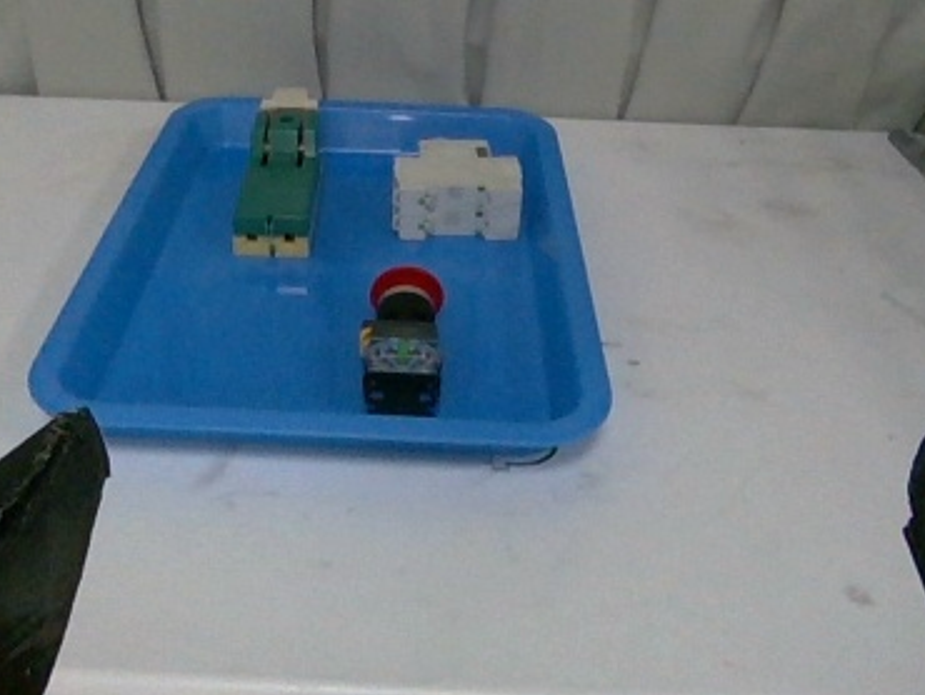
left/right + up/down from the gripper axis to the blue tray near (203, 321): Left 11.3 centimetres, down 24.9 centimetres
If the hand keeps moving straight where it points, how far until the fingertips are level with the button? 30.4 centimetres
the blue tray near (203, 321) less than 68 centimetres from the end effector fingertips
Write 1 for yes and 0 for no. 1
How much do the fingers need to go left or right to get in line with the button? Left 0.5 centimetres
